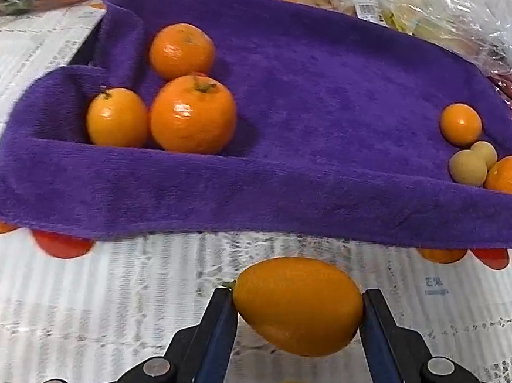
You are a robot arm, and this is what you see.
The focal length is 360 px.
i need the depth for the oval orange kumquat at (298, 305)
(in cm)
10.6 centimetres
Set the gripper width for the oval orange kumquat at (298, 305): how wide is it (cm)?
4.0 centimetres
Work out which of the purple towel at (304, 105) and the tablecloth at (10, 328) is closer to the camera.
the tablecloth
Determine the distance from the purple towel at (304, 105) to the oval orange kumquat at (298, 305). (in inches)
6.5 inches
